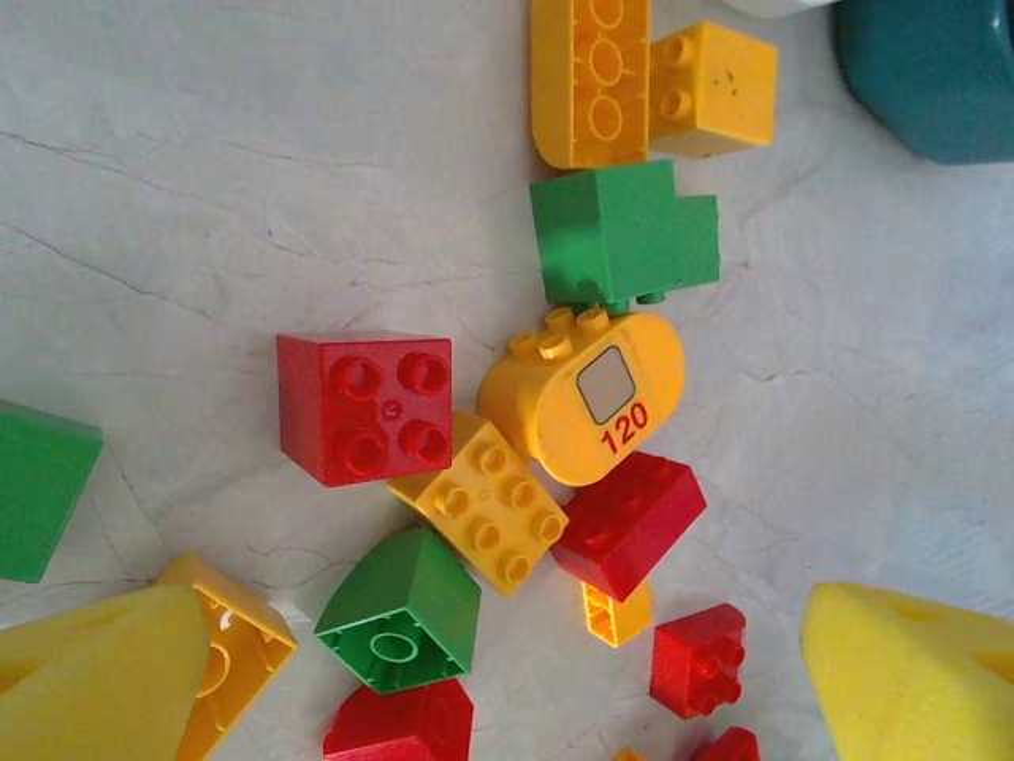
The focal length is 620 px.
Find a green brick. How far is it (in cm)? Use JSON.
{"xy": [398, 609], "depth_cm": 15.6}
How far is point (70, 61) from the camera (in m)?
0.132
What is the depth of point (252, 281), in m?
0.157
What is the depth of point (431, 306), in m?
0.185
